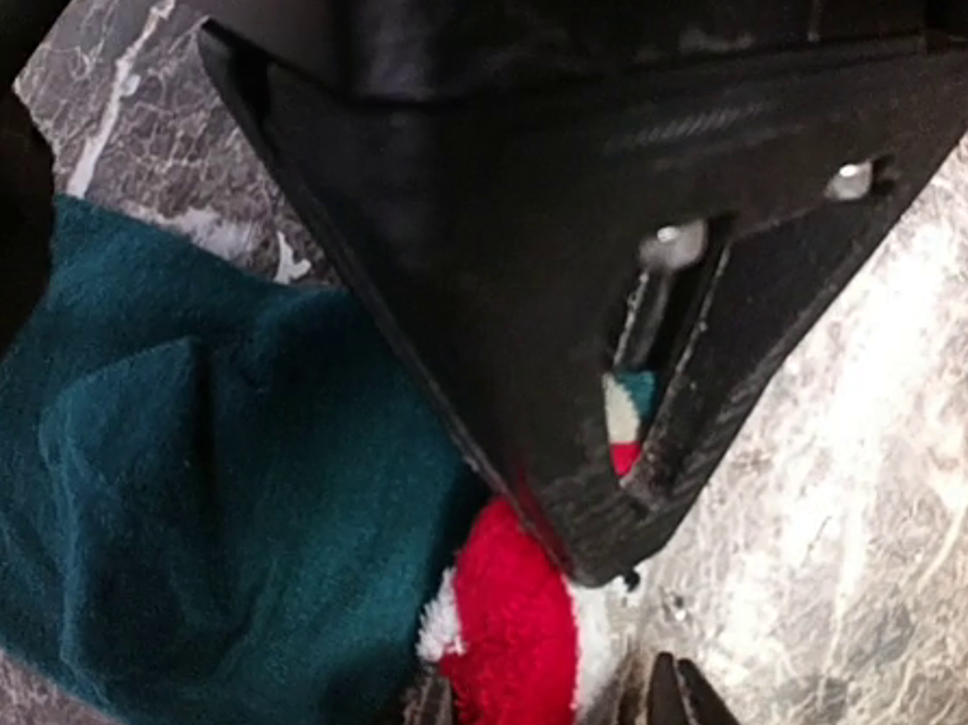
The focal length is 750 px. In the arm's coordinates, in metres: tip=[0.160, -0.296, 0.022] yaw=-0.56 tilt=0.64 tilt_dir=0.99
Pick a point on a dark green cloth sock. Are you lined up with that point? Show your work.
Dark green cloth sock: at (202, 504)
Going straight down, the gripper lands at: (552, 684)
Gap right in the picture: about -0.050 m
Gap up in the picture: about 0.023 m
Picture right, in the arm's axes = (cos(yaw), sin(yaw)) = (cos(-0.56), sin(-0.56)) = (0.847, -0.531)
Picture up, in the arm's axes = (-sin(yaw), cos(yaw)) = (0.531, 0.847)
Move = gap right * picture right + gap up * picture up = -0.050 * (0.847, -0.531) + 0.023 * (0.531, 0.847) = (-0.030, 0.046) m
Target = tip + move = (0.160, -0.296) + (-0.030, 0.046) = (0.130, -0.250) m
Distance to move = sqrt((-0.030)^2 + 0.046^2) = 0.055 m
Lined up (within 0.02 m)? 0.055 >= 0.02, so no
